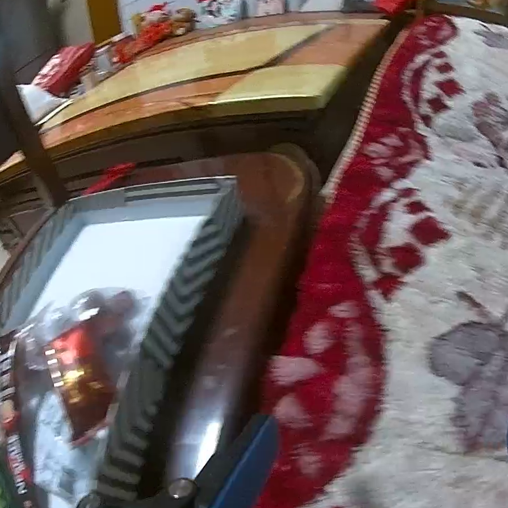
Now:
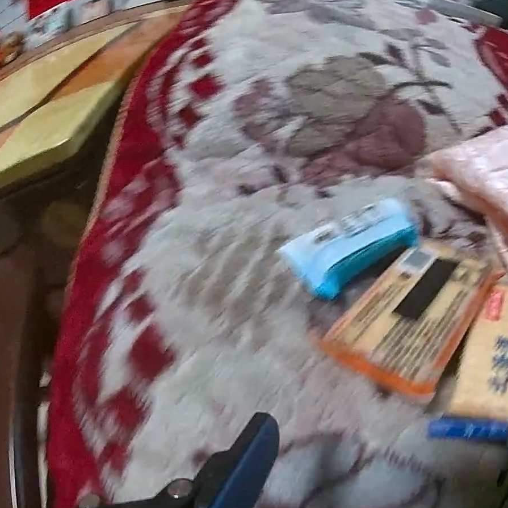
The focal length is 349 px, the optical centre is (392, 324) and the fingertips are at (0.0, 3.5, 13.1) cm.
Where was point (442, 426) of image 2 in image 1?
out of view
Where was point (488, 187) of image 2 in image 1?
out of view
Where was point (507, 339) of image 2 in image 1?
out of view
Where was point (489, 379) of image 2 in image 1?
out of view
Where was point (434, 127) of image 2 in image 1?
out of view
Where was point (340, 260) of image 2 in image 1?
out of view
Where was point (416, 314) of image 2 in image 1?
out of view
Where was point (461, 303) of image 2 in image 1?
out of view
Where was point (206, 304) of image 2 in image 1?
[468, 216]
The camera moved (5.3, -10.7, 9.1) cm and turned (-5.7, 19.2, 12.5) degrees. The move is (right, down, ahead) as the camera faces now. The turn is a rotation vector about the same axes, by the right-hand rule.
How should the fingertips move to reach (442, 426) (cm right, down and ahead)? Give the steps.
Same point in image 1: out of view, so can't triangulate
Depth ≈ 17.0 cm
Right of the camera ≈ 2.5 cm
Down from the camera ≈ 5.2 cm
Offset = (right, down, depth) − fingertips = (2.5, 5.2, 17.0) − (0.0, 3.5, 13.1) = (2.5, 1.7, 3.9) cm
Is that point where the fingertips would close? no
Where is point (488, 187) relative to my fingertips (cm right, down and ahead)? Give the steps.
Same point in image 1: out of view, so can't triangulate
Depth ≈ 23.9 cm
Right of the camera ≈ 7.2 cm
Down from the camera ≈ -10.2 cm
Offset = (right, down, depth) − fingertips = (7.2, -10.2, 23.9) − (0.0, 3.5, 13.1) = (7.2, -13.7, 10.8) cm
Is that point where the fingertips would close? no
